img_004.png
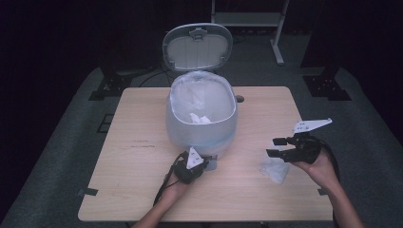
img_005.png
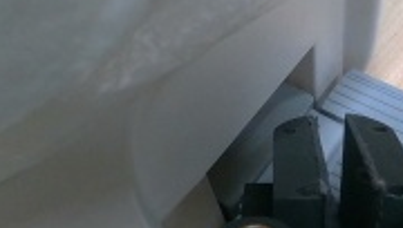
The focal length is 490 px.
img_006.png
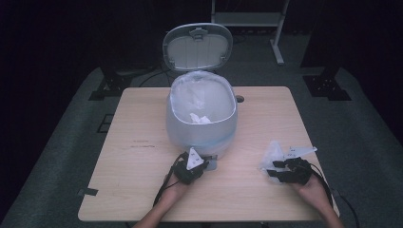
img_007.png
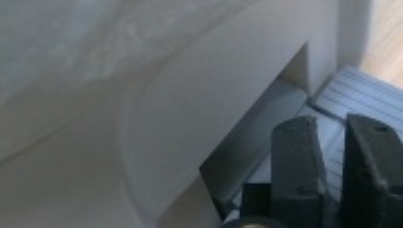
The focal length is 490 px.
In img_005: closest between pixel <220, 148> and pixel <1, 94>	pixel <1, 94>
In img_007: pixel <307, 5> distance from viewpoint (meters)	0.088
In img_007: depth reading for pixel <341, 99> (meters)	0.113
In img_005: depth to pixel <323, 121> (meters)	0.112
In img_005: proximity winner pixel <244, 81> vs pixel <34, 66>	pixel <34, 66>
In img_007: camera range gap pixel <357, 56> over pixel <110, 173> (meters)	0.062
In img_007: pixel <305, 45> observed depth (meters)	0.096
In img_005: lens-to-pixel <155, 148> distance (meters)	0.065
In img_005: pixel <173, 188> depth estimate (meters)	0.074
